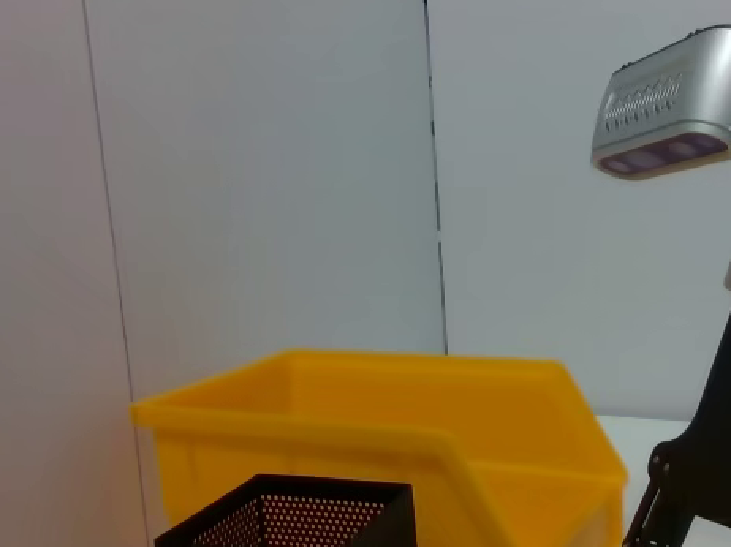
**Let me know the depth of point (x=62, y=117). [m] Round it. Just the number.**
0.52

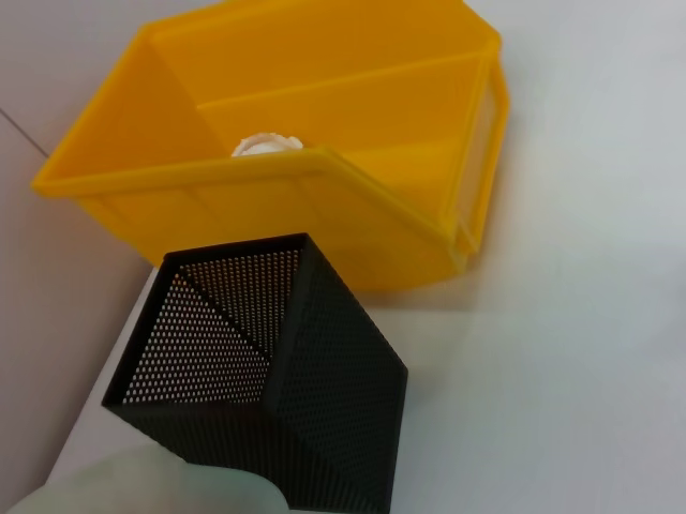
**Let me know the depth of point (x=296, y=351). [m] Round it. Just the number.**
0.23

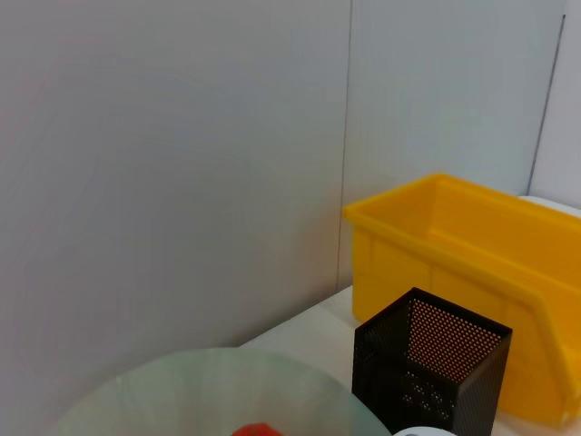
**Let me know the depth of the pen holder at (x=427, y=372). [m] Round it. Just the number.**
0.31

